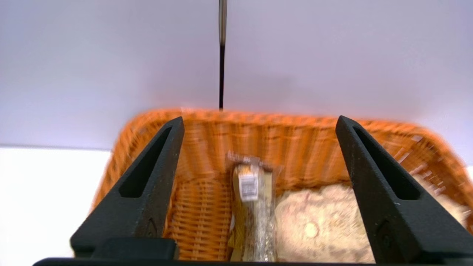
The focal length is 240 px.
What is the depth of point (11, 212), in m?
0.247
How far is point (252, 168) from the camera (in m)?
0.229
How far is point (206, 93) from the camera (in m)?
0.210
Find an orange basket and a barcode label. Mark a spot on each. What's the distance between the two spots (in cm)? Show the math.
Orange basket: pixel (293, 140), depth: about 23.4 cm
Barcode label: pixel (248, 179), depth: about 22.0 cm
Difference across the image: about 5.6 cm
Depth difference = 23.4 - 22.0 = 1.4 cm
Total distance = sqrt(difference across the image^2 + depth difference^2) = sqrt(5.6^2 + 1.4^2) = 5.8 cm
